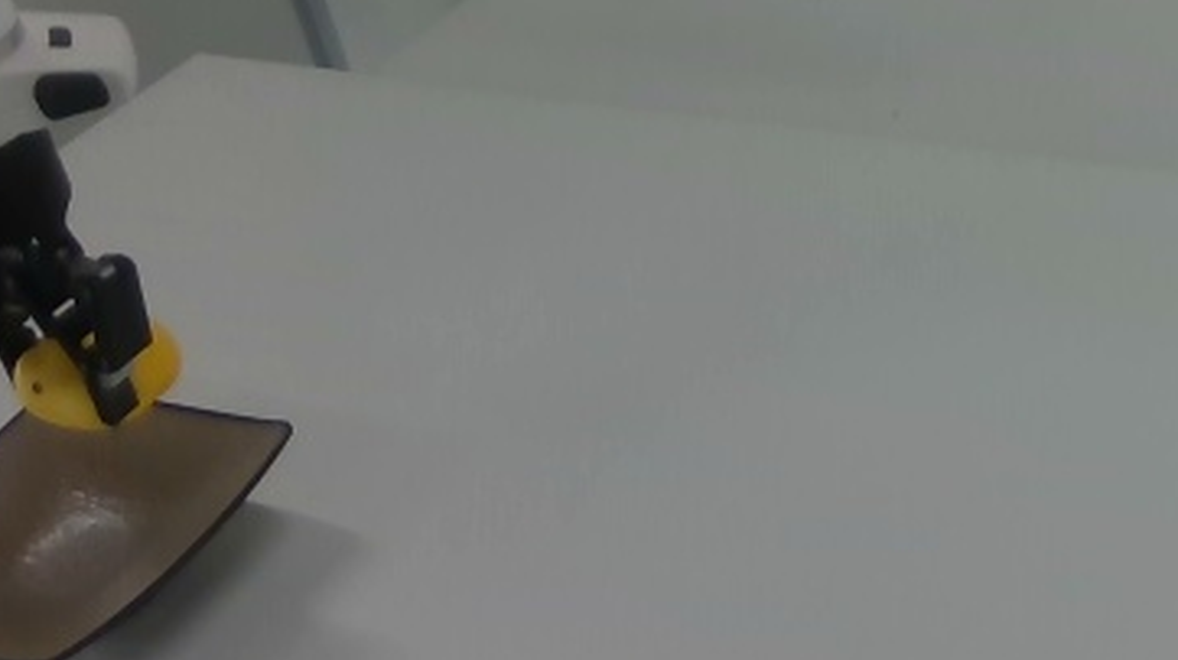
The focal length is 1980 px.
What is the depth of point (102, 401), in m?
1.044
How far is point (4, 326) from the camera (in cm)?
106.2
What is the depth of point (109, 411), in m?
1.050
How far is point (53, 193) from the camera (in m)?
0.991
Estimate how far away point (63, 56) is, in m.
0.952
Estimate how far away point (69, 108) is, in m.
0.959
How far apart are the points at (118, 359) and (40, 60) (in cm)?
16.4
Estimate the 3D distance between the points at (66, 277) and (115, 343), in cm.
4.1
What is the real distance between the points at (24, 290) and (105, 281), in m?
0.048
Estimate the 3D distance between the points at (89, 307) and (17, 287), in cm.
4.0
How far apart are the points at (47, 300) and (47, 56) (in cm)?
13.8
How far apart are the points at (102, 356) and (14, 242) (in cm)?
7.5
